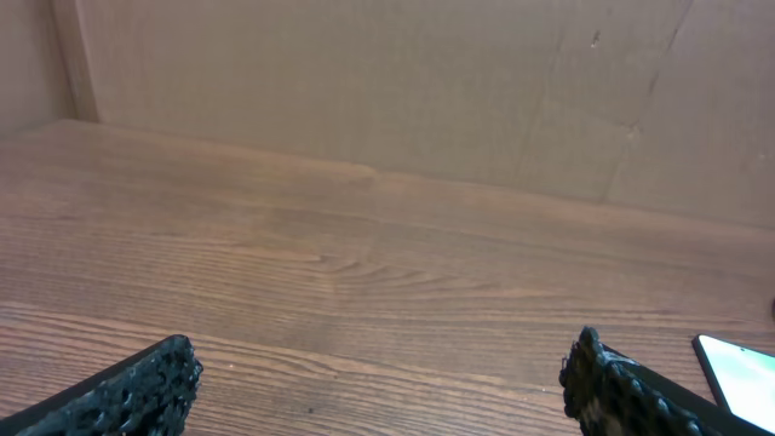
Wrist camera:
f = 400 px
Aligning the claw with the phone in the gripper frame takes 11.9 inches to the right and 7.5 inches down.
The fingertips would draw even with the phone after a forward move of 6.9 inches.
